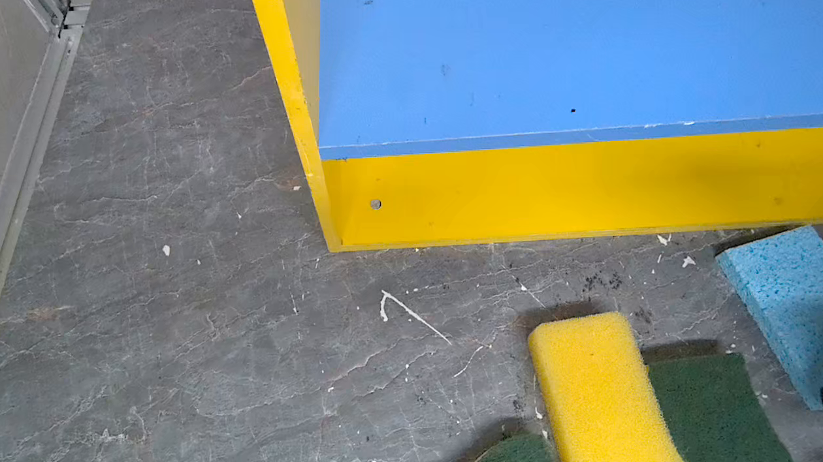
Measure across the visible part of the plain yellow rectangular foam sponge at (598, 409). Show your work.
True size: about 7.4 cm
Edge pixels: (550, 422), (654, 394)
Size in the image = sqrt((654 - 550)^2 + (422 - 394)^2) = 108 px
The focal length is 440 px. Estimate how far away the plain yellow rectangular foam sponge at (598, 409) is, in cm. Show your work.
Depth = focal length * true size / size in the image = 440 * 7.4 / 108 = 30.1 cm
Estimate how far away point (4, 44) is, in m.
0.511
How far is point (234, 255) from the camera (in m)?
0.396
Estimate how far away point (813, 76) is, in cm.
25.3
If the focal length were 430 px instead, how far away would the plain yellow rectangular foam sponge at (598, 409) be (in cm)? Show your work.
Depth = focal length * true size / size in the image = 430 * 7.4 / 108 = 29.5 cm
